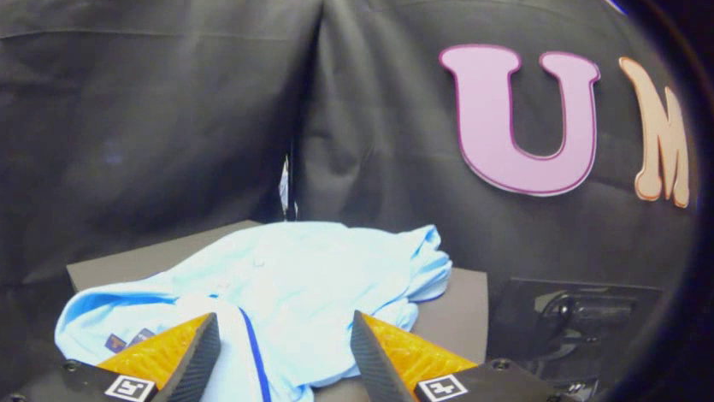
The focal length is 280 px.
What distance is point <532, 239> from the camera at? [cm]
41.7 cm
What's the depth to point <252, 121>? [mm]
439 mm
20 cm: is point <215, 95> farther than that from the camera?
yes
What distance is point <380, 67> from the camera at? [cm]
47.2 cm
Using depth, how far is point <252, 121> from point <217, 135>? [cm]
7.3 cm
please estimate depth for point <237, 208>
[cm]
46.8 cm
